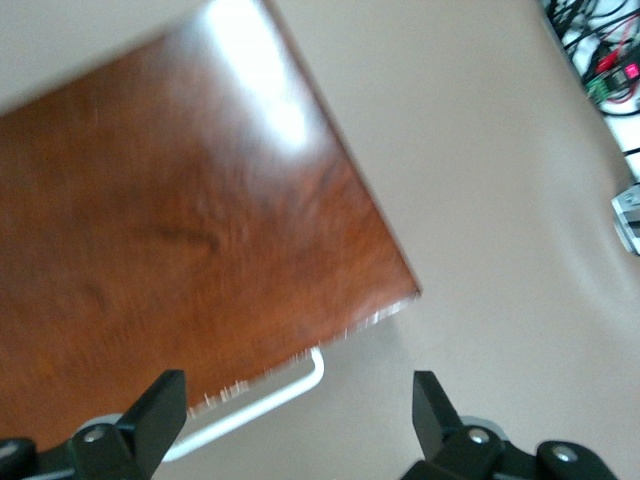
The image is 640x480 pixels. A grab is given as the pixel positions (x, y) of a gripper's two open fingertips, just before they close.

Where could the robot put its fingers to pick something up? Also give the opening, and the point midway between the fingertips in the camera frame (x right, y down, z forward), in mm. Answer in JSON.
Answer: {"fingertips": [[204, 456], [212, 407]], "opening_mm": 55, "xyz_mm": [-127, 209, 429]}

